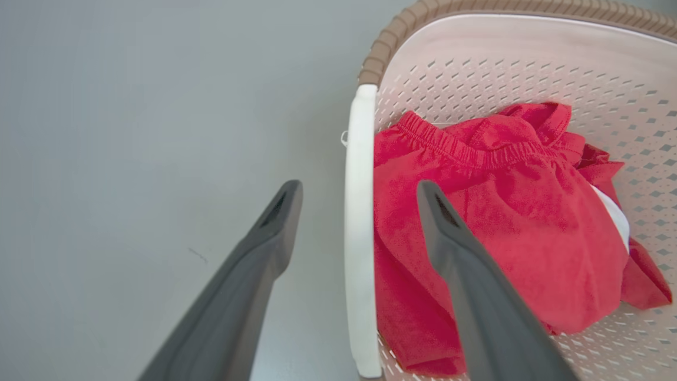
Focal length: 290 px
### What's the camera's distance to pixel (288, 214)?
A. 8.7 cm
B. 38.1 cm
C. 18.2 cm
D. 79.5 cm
A

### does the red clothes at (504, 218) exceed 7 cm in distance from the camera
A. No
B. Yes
B

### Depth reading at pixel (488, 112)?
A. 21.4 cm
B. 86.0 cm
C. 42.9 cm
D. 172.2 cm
A

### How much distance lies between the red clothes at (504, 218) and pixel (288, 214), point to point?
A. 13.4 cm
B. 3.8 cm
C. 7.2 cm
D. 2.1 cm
A

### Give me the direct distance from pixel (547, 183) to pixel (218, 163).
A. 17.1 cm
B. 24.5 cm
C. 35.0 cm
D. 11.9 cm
B

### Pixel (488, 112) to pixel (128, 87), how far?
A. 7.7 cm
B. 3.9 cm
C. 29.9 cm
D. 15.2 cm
C

